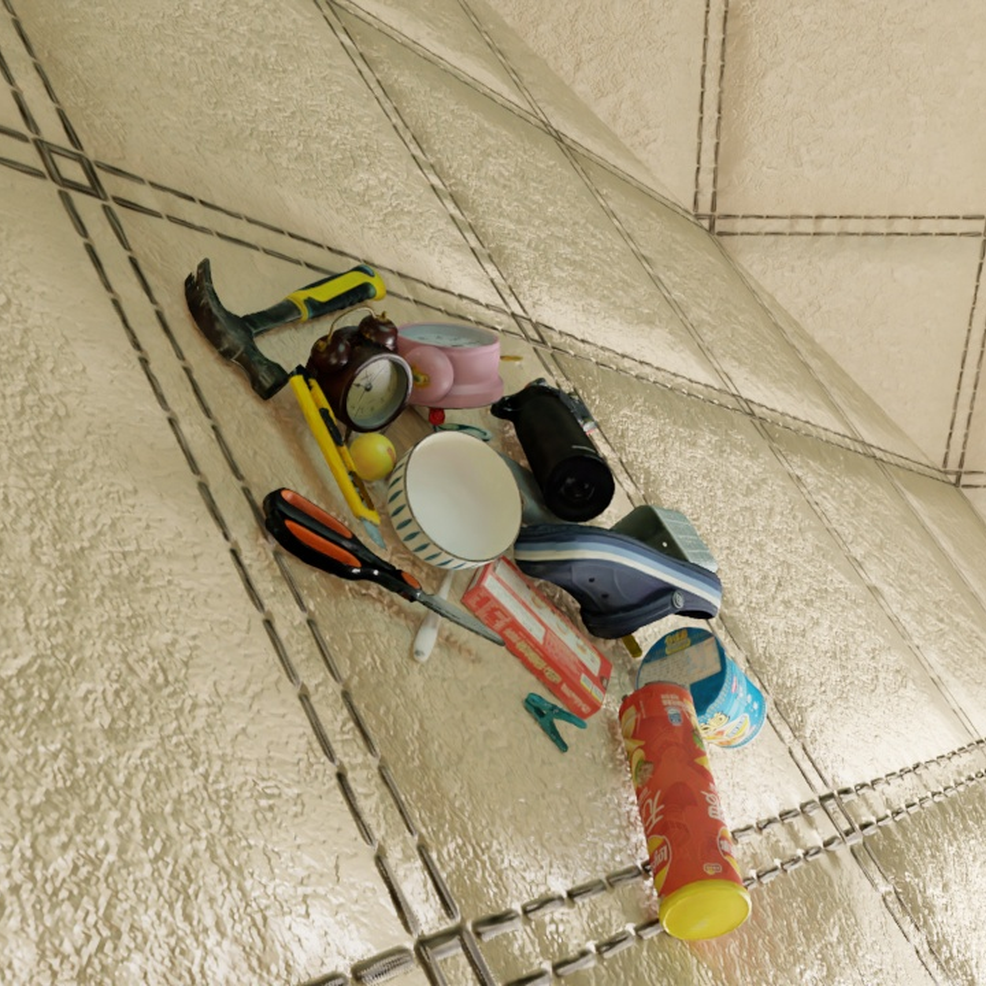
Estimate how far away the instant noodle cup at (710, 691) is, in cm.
120.1
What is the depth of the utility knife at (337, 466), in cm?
100.1
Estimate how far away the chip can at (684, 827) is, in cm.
103.7
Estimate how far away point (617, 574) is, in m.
1.112
